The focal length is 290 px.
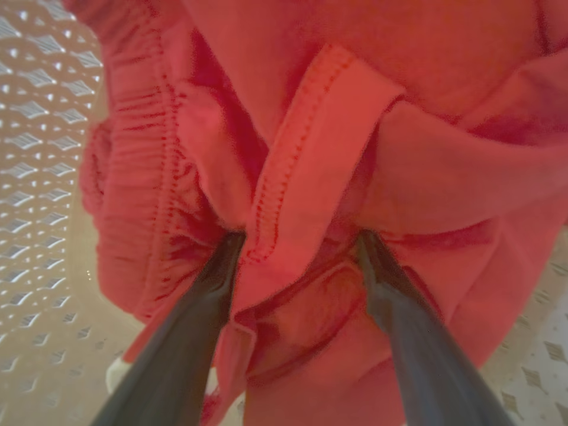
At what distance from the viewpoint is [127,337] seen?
17.1cm

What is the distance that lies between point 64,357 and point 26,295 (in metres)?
0.040

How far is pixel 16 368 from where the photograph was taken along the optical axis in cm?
13.7

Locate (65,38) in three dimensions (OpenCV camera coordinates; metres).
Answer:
(-0.072, -0.058, 0.097)

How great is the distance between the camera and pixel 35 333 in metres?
0.147

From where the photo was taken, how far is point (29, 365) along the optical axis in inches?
5.61

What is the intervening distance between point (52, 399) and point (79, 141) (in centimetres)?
12.2

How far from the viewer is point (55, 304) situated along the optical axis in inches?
6.06

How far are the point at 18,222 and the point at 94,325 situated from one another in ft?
0.238

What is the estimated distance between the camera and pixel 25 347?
0.143 metres

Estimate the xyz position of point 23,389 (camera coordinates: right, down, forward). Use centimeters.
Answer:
(-11.8, 8.0, 13.7)

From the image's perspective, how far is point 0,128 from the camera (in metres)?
0.097

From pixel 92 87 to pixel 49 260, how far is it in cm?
8.5

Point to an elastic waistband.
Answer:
[135,177]

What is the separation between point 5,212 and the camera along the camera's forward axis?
0.114 metres
